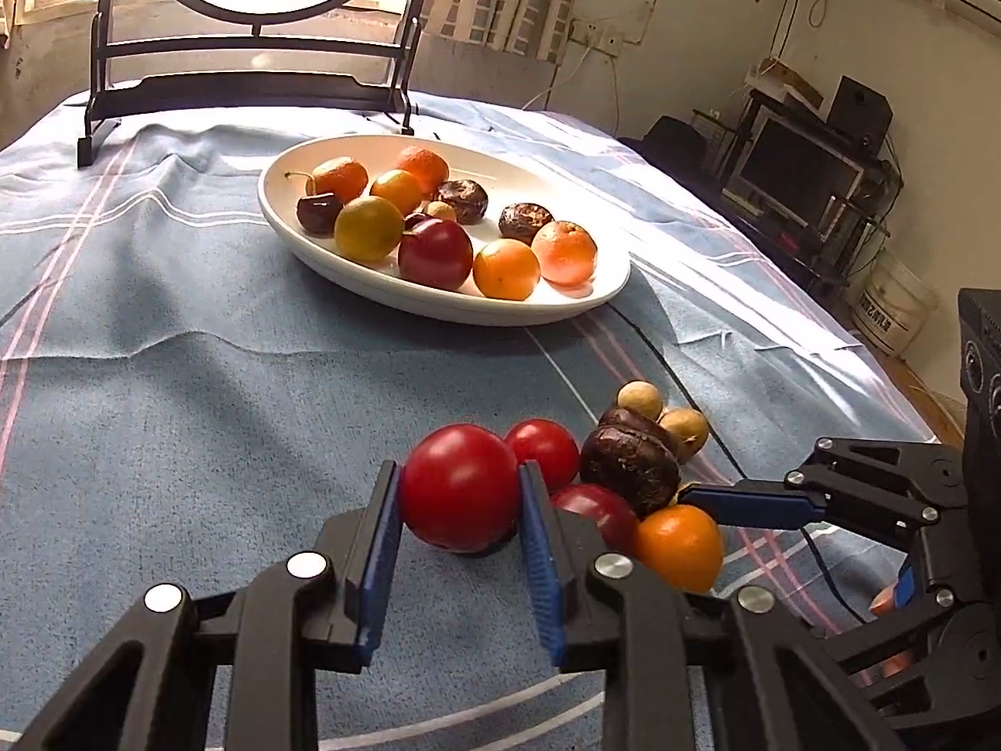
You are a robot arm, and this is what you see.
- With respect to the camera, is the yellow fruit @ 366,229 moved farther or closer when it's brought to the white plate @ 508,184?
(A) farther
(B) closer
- (A)
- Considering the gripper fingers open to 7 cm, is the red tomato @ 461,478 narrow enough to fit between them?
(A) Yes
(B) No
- (A)
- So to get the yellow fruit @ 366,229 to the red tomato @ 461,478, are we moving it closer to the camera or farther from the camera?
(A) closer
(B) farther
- (A)
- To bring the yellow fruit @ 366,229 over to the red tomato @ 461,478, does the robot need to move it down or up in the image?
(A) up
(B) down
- (B)
